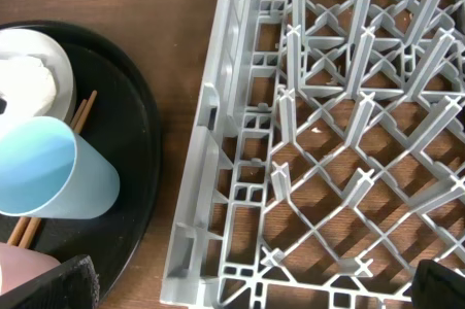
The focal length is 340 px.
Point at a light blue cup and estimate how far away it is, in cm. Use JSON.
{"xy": [47, 177], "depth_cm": 29.1}
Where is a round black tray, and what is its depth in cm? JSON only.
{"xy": [122, 132], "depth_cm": 34.0}
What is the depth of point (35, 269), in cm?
25.8
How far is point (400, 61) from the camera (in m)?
0.313
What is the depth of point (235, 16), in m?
0.278
